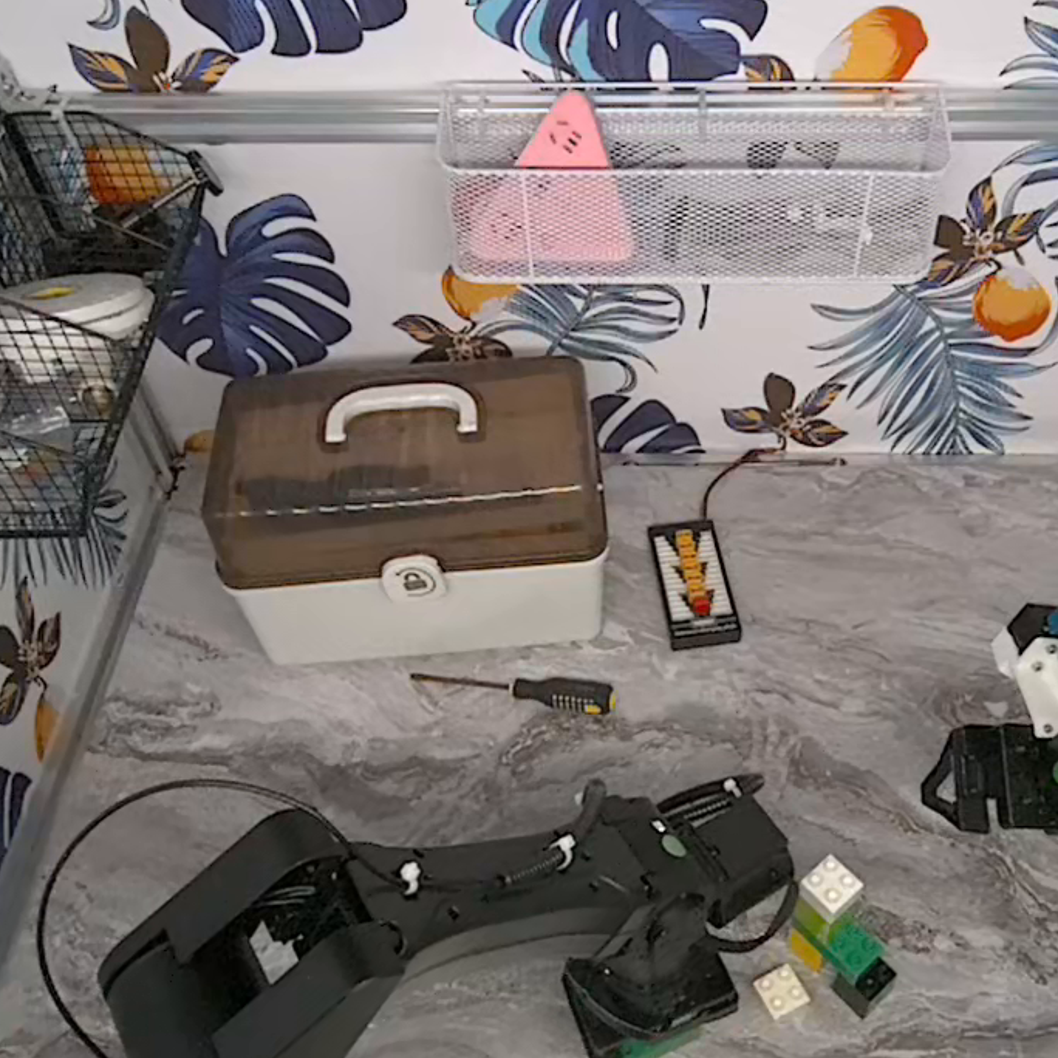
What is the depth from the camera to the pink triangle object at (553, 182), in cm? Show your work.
Edge pixels: (553, 104), (553, 260)
Real size ≈ 11.8 cm
Apparent size = 260 − 104 = 156 px
Focal length ≈ 1150 px
Depth = focal length × real size / apparent size = 1150 × 11.8 / 156 = 87.0 cm
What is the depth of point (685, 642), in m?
1.074
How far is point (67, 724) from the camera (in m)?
1.081
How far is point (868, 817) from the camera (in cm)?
97.3
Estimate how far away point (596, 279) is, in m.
1.112
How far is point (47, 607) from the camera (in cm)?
105.8
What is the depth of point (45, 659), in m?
1.060
